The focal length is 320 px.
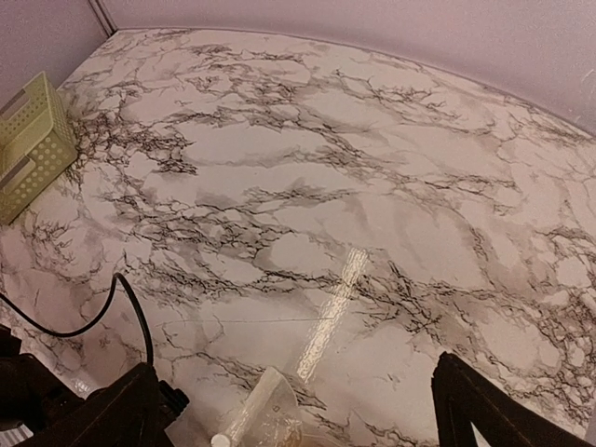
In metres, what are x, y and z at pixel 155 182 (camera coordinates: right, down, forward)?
(-0.180, -0.052, 0.400)

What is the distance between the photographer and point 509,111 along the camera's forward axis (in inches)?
15.10

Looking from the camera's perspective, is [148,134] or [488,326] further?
[148,134]

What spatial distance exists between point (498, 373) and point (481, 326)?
0.05 metres

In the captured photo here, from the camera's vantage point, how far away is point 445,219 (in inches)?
12.78

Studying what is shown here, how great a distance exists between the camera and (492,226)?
312mm

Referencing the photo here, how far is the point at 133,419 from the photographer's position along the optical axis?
66 millimetres

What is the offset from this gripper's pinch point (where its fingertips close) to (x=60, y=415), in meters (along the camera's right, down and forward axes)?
(-0.179, 0.099, 0.079)

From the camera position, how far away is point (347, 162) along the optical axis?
37.3cm

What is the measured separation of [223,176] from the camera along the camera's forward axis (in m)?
0.39

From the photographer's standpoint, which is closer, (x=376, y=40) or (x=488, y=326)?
(x=488, y=326)

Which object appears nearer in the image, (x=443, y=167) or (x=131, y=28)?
(x=443, y=167)

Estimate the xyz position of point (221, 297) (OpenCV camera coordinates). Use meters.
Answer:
(-0.071, 0.079, 0.319)

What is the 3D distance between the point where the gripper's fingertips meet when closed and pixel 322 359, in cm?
20.3

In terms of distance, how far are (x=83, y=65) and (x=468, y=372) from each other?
893 mm

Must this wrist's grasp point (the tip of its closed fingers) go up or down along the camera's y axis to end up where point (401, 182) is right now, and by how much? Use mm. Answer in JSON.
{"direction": "up", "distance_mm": 95}

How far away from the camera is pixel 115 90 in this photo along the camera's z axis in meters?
0.52

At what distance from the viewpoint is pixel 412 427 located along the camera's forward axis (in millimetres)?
237

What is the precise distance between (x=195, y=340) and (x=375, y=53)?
490 millimetres

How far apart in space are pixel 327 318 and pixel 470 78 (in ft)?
1.39

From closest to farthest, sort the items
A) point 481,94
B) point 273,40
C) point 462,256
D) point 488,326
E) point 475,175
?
point 488,326
point 462,256
point 475,175
point 481,94
point 273,40

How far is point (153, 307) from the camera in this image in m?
0.32

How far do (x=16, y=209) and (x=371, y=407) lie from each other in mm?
593

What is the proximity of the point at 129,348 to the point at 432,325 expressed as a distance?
1.035 feet

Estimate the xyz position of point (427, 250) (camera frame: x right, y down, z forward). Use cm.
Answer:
(14.3, 3.0, 31.3)

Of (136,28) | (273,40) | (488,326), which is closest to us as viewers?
(488,326)

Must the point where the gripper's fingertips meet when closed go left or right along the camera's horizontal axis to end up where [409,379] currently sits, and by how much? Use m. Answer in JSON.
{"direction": "right", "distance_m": 0.109}
